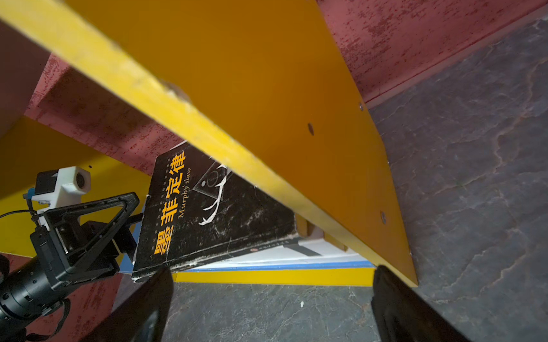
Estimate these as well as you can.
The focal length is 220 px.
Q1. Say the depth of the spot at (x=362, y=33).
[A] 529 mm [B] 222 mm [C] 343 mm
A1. C

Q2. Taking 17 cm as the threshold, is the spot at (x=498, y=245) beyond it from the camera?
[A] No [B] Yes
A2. B

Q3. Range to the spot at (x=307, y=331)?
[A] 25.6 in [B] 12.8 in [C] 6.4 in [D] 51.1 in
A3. B

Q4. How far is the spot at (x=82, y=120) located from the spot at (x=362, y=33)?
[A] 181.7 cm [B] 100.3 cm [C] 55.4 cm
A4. C

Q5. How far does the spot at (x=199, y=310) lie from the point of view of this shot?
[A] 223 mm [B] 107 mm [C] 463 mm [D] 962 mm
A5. C

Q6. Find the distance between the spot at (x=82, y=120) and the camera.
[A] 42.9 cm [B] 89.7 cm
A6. A

